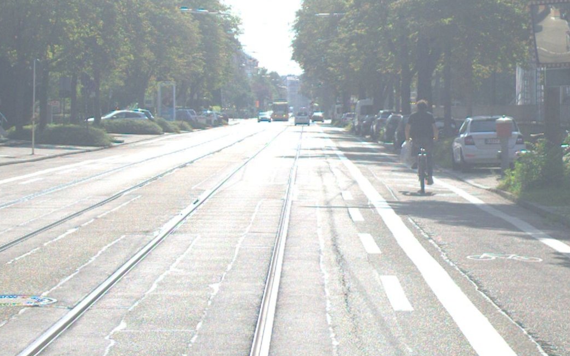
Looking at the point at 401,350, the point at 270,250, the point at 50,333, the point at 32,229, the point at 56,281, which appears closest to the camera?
the point at 401,350

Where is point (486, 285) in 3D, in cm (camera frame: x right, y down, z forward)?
(177, 94, 1657)

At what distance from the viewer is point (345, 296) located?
1549cm

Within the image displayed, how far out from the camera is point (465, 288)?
16422 millimetres

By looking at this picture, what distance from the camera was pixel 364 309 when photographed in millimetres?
14488

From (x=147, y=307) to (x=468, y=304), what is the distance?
258 centimetres

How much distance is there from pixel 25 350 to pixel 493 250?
9658 millimetres

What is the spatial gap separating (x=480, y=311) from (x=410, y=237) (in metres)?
8.12

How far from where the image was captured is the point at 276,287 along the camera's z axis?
16.2 m

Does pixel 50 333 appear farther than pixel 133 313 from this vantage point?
No

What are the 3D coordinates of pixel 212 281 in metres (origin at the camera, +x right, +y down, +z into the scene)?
(-0.64, 0.90, 16.65)

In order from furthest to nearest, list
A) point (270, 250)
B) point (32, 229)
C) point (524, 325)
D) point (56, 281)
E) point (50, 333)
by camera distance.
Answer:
point (32, 229) > point (270, 250) > point (56, 281) > point (524, 325) > point (50, 333)

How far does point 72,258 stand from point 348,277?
3273 millimetres

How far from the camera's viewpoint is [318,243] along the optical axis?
21124mm

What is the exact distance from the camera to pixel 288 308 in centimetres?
1473

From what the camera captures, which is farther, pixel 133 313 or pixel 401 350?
pixel 133 313

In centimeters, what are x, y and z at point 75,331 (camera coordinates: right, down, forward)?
(-145, 106, 1307)

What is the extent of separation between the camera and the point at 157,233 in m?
22.7

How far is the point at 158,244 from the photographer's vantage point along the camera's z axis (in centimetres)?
2084

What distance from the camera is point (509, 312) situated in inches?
574

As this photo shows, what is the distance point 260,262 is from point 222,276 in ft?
5.61

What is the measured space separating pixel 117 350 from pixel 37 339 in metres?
0.80

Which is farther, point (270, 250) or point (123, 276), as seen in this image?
point (270, 250)
